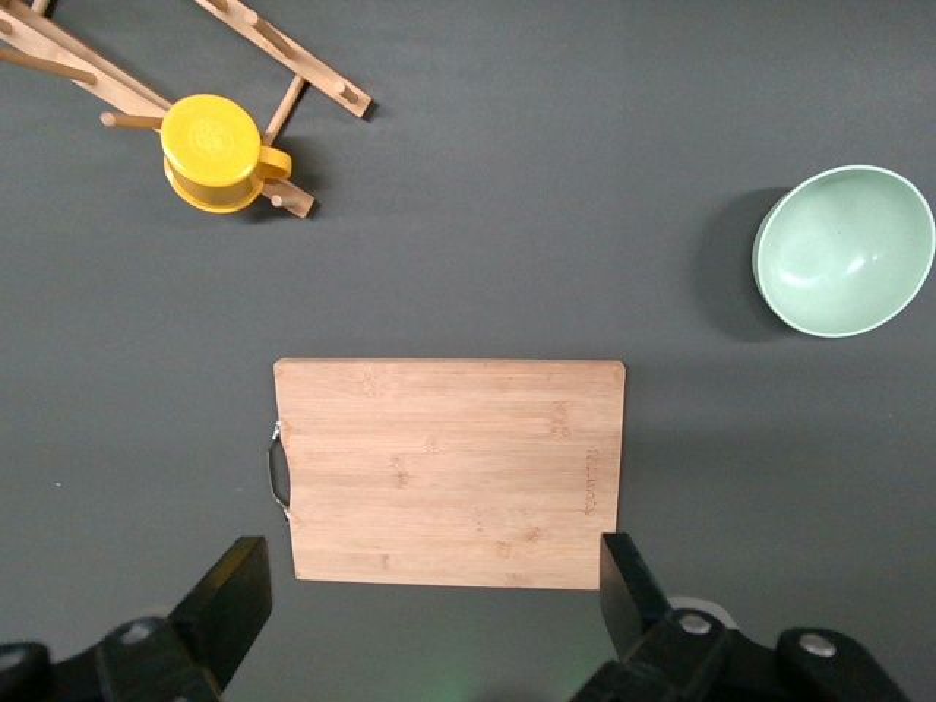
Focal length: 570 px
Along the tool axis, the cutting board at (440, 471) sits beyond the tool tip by 38.4 cm.
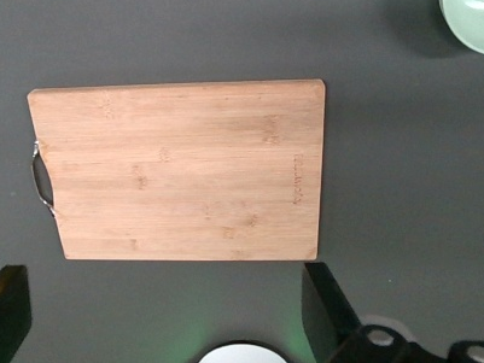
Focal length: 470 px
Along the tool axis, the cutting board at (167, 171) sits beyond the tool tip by 38.7 cm.
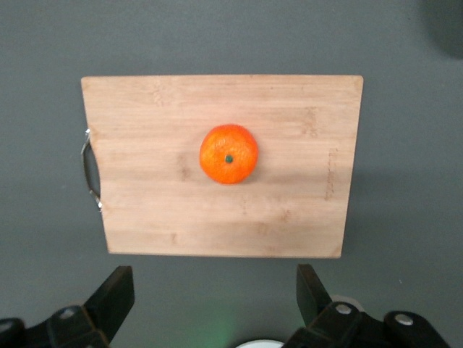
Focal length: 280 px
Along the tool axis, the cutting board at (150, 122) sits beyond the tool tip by 18.8 cm.
